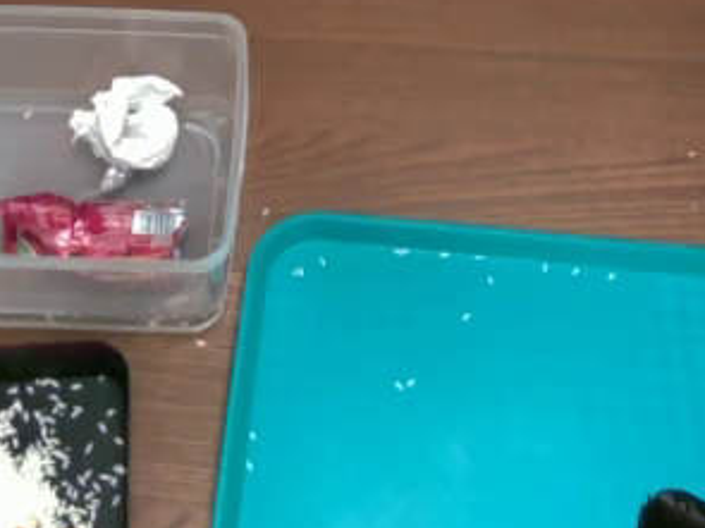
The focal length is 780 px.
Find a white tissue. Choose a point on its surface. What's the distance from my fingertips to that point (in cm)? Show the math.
Where the fingertips would meet: at (259, 520), depth ≈ 9.5 cm
White tissue: at (130, 125), depth ≈ 54.1 cm
Forward = object depth - fingertip depth = 54.1 - 9.5 = 44.6 cm
Right of the fingertips ≈ -9.5 cm
Down from the fingertips ≈ -11.8 cm
Distance = √(forward² + right² + down²) = √(44.6² + (-9.5)² + (-11.8)²) = 47.1 cm
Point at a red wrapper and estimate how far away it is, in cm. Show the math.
Position in the image: (56, 228)
Edge pixels: (4, 221), (180, 235)
Apparent size = √((180 - 4)² + (235 - 221)²) = 177 px
Physical size ≈ 11.5 cm
Distance = focal length · physical size / apparent size = 780 · 11.5 / 177 = 50.7 cm
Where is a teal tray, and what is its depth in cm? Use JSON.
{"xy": [500, 378], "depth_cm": 49.6}
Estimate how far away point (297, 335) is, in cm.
51.0
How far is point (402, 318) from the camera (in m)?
0.514
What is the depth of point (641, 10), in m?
0.642
